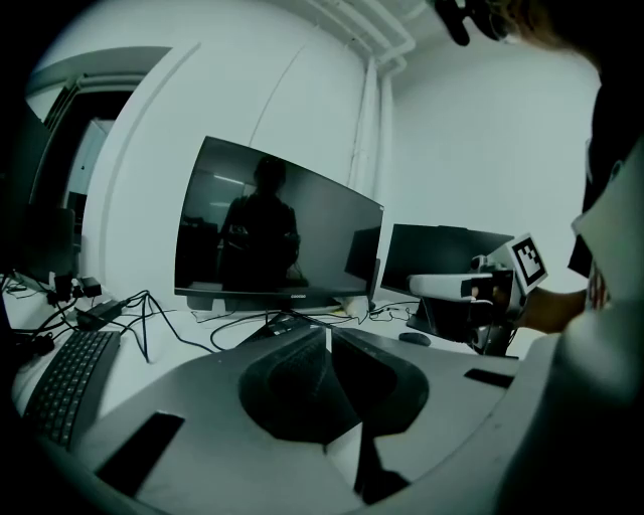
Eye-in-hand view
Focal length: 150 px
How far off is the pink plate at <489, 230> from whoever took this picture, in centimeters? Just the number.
not visible
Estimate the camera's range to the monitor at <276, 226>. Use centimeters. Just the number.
36.4
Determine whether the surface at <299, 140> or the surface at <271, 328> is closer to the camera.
surface at <271, 328>
